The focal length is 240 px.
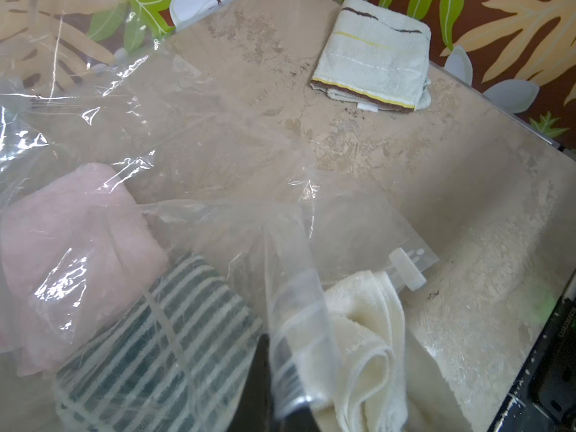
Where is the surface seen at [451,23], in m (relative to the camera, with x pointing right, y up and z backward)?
(0.304, 0.337, -0.464)

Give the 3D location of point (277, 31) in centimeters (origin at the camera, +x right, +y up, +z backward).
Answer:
(-2.3, 33.9, -46.8)

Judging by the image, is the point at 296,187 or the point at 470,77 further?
the point at 470,77

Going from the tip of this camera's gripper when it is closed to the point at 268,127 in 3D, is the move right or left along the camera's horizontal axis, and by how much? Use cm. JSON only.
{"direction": "left", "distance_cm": 2.8}

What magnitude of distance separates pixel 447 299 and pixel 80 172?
487 mm

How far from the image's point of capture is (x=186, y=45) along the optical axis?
1.444 feet

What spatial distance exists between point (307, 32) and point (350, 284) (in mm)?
489

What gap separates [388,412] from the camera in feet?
0.44

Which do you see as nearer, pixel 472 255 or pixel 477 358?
pixel 477 358

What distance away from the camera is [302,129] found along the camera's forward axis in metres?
0.39

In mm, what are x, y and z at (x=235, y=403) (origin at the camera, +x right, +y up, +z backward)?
(-43, -143, -197)

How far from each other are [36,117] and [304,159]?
1.422 ft

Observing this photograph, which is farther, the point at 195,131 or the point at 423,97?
the point at 423,97

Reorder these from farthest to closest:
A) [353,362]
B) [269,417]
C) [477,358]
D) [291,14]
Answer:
[291,14] → [477,358] → [353,362] → [269,417]

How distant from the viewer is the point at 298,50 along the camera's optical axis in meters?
0.45

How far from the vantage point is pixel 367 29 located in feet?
1.44

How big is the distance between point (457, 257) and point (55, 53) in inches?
26.53

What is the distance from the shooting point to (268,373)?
0.07 m

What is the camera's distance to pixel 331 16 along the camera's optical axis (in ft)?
1.62

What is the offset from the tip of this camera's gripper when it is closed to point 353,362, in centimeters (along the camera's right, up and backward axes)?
(3.9, -2.3, -3.5)

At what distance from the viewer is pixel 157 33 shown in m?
0.46

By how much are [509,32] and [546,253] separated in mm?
341

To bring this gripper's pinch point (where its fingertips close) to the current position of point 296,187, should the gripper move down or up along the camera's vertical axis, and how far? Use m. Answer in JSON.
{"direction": "up", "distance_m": 0.088}

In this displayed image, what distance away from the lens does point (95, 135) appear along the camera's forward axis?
35.8cm

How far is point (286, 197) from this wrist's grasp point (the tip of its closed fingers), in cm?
25.7

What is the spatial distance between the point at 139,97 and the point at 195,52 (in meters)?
0.13

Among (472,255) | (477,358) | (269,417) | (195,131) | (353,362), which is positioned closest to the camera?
(269,417)
